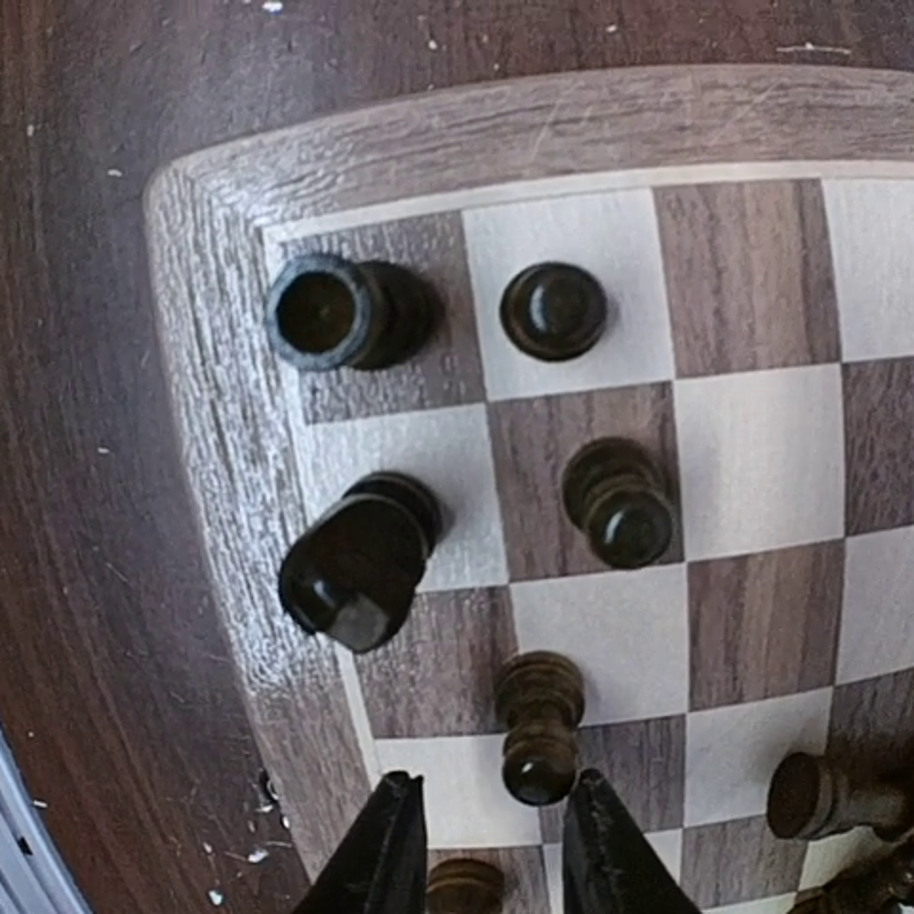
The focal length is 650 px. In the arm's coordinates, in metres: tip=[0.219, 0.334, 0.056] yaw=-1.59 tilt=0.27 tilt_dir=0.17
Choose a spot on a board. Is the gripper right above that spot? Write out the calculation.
Board: at (229, 364)
Going straight down, the gripper lands at: (499, 730)
Gap right in the picture ≈ -0.044 m
Gap up in the picture ≈ 0.067 m
Picture right, in the arm's axes = (cos(yaw), sin(yaw)) = (cos(-1.59), sin(-1.59)) = (-0.019, -1.000)
Picture up, in the arm's axes = (-sin(yaw), cos(yaw)) = (1.000, -0.019)
Move = gap right · picture right + gap up · picture up = -0.044 · (-0.019, -1.000) + 0.067 · (1.000, -0.019) = (0.068, 0.043) m
New position = tip + move = (0.219, 0.334) + (0.068, 0.043) = (0.287, 0.377) m
Length of the move = √(0.068² + 0.043²) = 0.080 m
Lined up (within 0.02 m)? 0.080 ≥ 0.02, so no
